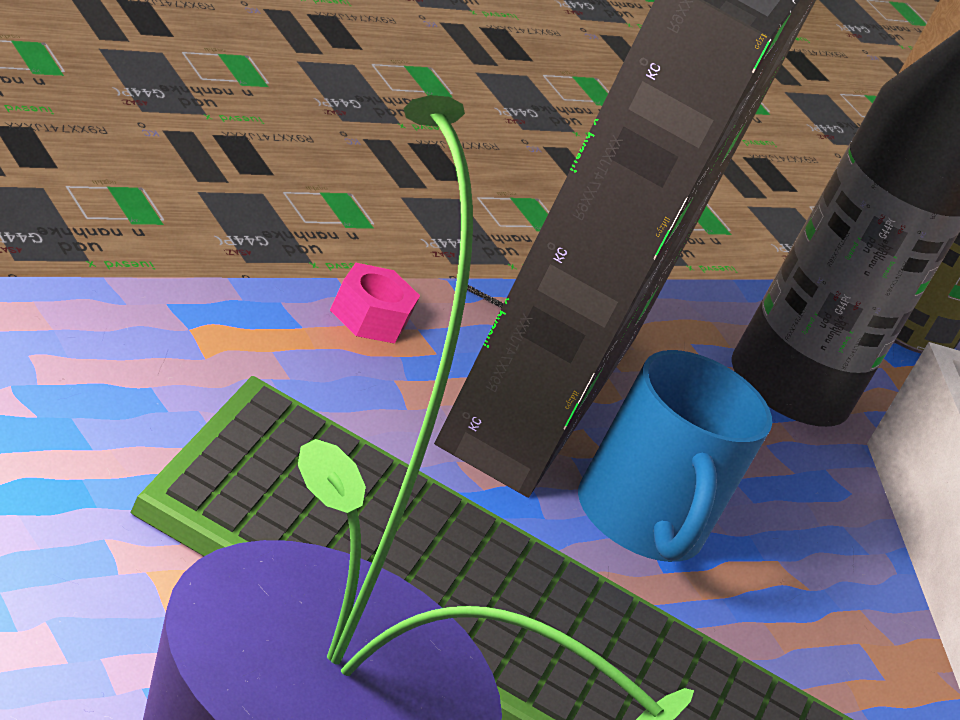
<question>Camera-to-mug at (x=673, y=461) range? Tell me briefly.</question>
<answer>4.3 ft or so.</answer>
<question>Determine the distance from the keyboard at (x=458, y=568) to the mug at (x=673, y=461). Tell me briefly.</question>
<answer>About 0.4 ft apart.</answer>
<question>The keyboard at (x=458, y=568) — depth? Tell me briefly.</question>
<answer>Around 4.1 ft.</answer>
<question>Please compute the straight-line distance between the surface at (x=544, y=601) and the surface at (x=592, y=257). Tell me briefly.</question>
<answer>Looks like 0.5 ft.</answer>
